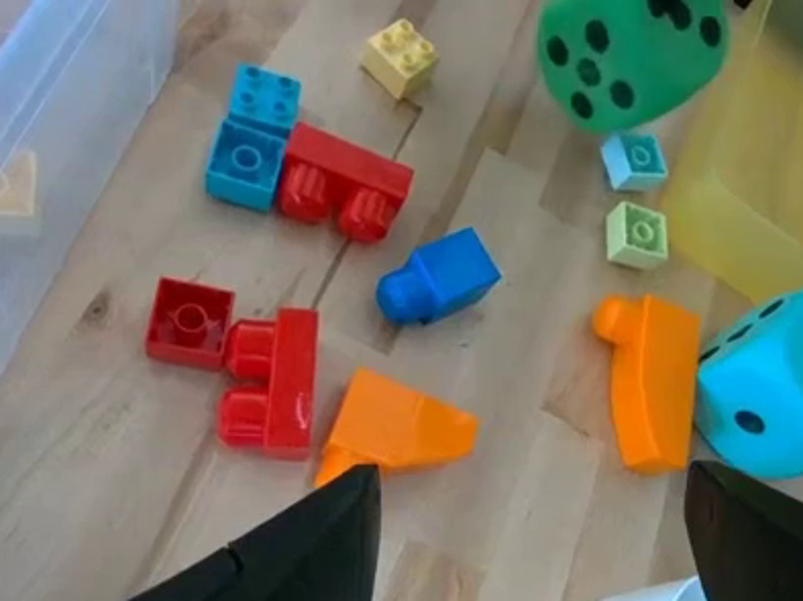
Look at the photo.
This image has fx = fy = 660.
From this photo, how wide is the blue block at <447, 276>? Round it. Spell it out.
Four centimetres.
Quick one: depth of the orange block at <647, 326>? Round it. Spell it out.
Thirty-seven centimetres.
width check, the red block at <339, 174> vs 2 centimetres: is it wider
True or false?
True.
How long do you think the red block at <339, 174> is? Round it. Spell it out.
Six centimetres.
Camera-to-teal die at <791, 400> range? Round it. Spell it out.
Thirty-four centimetres.
